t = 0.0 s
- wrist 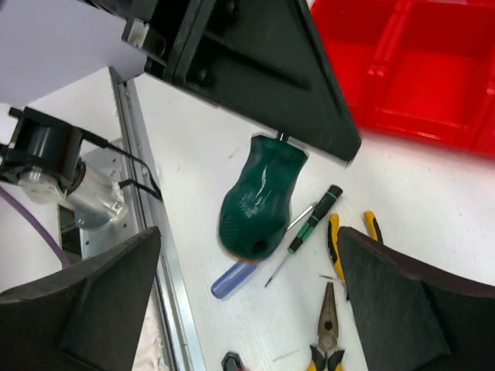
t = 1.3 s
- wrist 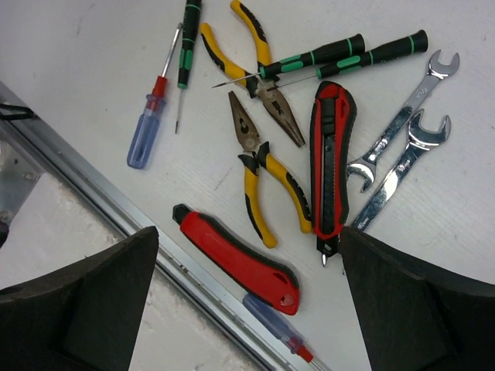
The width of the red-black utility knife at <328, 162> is 0.032 m.
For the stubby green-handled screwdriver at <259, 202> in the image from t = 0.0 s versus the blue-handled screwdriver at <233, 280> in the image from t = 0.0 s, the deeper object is the blue-handled screwdriver.
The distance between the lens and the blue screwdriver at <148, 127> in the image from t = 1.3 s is 0.325 m.
